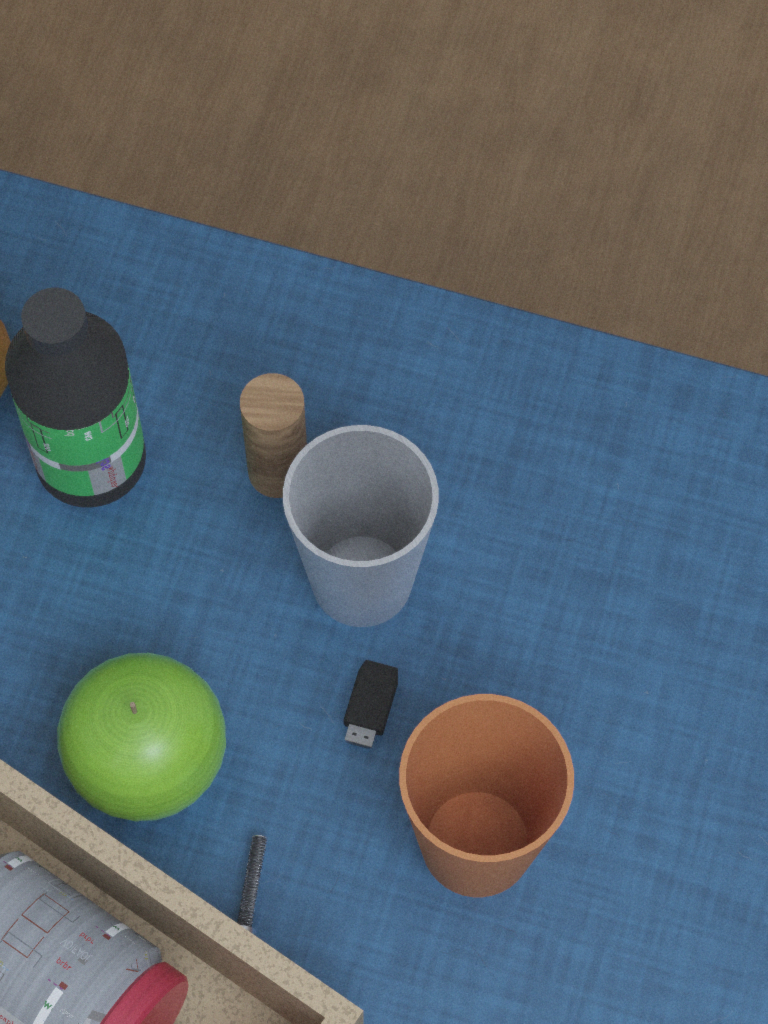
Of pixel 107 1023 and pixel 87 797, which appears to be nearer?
pixel 107 1023

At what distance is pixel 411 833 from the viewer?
3.733 ft

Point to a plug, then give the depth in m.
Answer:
(370,703), 1.156 m

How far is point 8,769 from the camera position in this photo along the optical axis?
107.3cm

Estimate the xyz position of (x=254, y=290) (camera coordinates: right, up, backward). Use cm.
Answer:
(-7.1, 12.2, -126.3)

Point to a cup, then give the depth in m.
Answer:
[361,519], 1.183 m

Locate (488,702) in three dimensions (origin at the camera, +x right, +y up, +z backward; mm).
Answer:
(48, -88, -1054)

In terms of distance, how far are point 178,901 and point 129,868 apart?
0.03 metres

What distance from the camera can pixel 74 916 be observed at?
1.04 m

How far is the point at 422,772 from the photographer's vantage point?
108.1cm

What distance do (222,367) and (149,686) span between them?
223 millimetres

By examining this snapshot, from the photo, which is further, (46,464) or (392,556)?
(46,464)

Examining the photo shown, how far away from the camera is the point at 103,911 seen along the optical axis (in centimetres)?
105.9

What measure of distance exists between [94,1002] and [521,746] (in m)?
0.23

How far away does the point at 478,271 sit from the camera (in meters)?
1.98

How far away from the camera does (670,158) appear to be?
2.03 m

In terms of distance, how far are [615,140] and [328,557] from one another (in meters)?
1.04

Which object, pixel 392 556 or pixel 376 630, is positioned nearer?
pixel 392 556

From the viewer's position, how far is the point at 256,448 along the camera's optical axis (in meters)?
1.16
